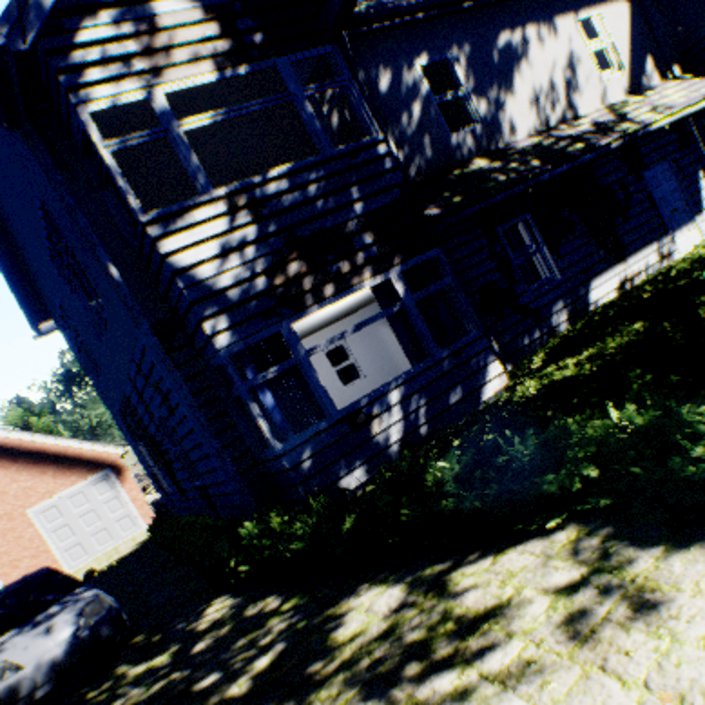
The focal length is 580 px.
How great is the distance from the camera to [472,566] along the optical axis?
4.83m

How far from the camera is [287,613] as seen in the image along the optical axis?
613 centimetres

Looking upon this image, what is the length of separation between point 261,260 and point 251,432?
2583 mm

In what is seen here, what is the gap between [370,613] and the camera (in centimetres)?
498

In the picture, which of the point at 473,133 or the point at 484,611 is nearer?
the point at 484,611

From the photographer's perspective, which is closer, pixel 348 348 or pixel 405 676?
pixel 405 676

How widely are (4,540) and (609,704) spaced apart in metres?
25.7

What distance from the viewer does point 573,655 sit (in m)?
3.20

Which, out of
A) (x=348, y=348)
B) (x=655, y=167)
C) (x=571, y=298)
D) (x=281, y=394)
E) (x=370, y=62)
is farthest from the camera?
(x=348, y=348)

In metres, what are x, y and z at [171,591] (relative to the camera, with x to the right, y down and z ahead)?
(-3.42, 4.55, 10.59)

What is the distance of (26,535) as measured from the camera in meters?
23.1

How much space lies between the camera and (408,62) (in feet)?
39.6

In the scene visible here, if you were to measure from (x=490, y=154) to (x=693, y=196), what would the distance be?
6395 millimetres

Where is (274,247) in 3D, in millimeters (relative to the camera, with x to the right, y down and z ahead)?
(-1092, -1441, 8676)

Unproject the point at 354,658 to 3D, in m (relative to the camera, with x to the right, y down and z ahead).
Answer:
(0.02, 2.44, 4.31)

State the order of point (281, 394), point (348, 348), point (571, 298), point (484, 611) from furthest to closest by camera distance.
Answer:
point (348, 348) > point (571, 298) > point (281, 394) > point (484, 611)

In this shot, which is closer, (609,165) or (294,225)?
(294,225)

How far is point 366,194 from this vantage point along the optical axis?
31.3 feet

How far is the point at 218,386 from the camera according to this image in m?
8.90

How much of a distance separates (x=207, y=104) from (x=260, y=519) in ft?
44.3

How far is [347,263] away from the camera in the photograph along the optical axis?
9.09m

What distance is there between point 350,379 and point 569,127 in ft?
51.2

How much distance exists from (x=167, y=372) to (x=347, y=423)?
9.05 feet
